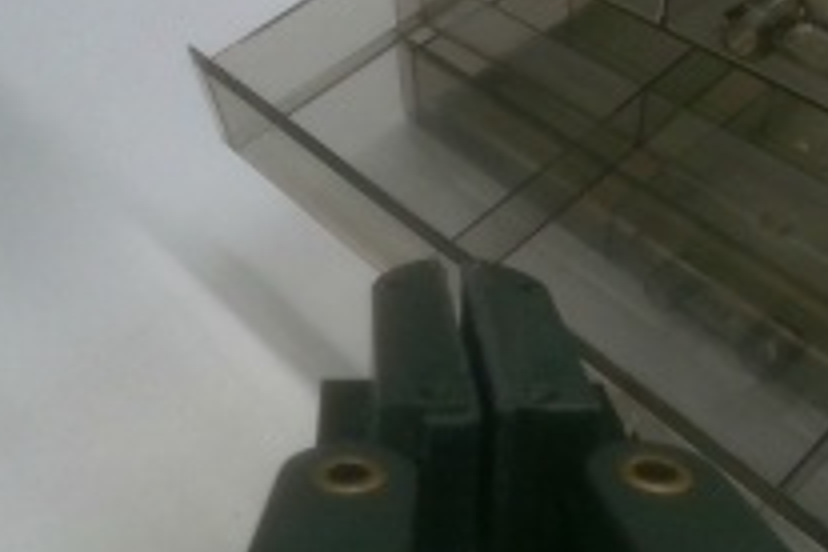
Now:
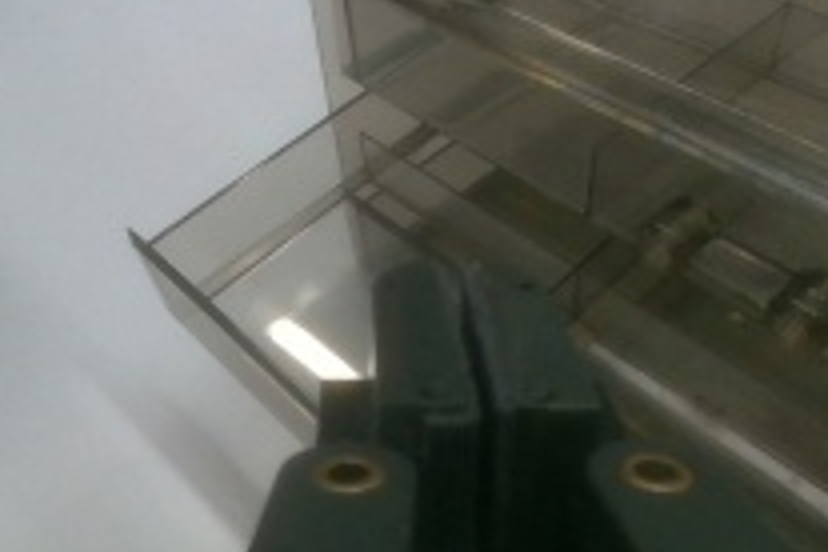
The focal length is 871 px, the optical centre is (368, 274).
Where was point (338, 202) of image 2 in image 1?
[392, 44]
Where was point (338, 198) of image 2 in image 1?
[392, 40]
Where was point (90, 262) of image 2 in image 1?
[135, 121]
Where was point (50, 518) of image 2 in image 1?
[102, 351]
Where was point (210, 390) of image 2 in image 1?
[259, 237]
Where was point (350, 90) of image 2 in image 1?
out of view
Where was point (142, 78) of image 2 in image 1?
out of view
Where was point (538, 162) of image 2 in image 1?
out of view
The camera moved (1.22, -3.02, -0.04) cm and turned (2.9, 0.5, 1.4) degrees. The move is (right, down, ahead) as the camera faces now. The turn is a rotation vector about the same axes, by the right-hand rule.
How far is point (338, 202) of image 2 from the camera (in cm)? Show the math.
Same point in image 1: (392, 44)
Lens distortion: small
Without the rotation = (392, 44) rotated by (-2.9, -0.5, -1.4) degrees = (379, 90)
Disparity in y = 90 − 202 = -112 px
Pixels from centre = 90 − 274 = -184 px
Depth = (focal length × move down − pixels from centre × move ahead) ÷ disparity = (871 × (-3.02) − (-184) × (-0.04)) ÷ (-112) = (-2630.42 − 7.36) ÷ (-112) = -2637.78 ÷ (-112) = 23.6 cm
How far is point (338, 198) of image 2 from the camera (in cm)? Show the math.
Same point in image 1: (392, 40)
Lens distortion: small
Without the rotation = (392, 40) rotated by (-2.9, -0.5, -1.4) degrees = (379, 86)
Disparity in y = 86 − 198 = -112 px
Pixels from centre = 86 − 274 = -188 px
Depth = (focal length × move down − pixels from centre × move ahead) ÷ disparity = (871 × (-3.02) − (-188) × (-0.04)) ÷ (-112) = (-2630.42 − 7.52) ÷ (-112) = -2637.94 ÷ (-112) = 23.6 cm
